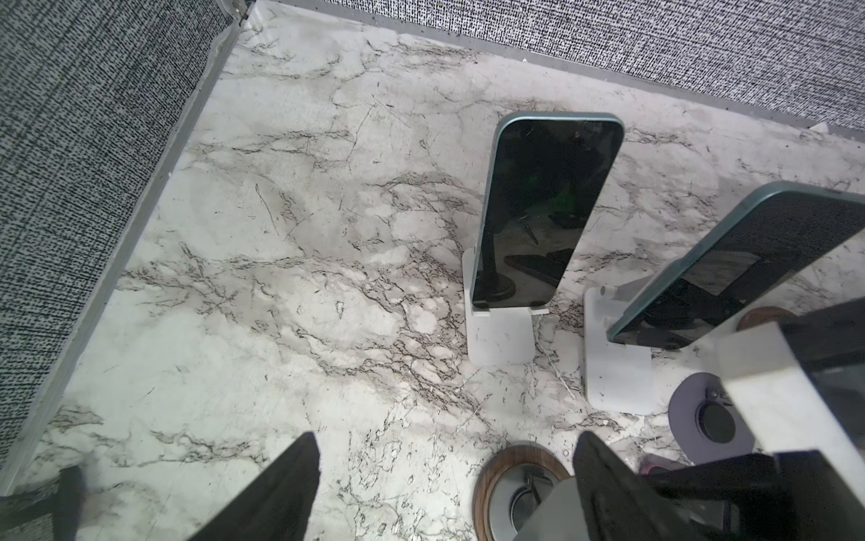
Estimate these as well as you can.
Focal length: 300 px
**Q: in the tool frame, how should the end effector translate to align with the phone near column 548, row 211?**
right: 0.067 m and up: 0.036 m

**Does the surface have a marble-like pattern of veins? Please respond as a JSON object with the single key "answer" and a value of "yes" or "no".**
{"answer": "yes"}

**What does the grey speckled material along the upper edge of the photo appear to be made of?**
Woven fabric

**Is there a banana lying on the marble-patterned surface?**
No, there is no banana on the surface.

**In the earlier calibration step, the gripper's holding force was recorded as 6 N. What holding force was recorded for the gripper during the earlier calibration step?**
6 N

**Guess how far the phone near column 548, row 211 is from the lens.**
0.191 m

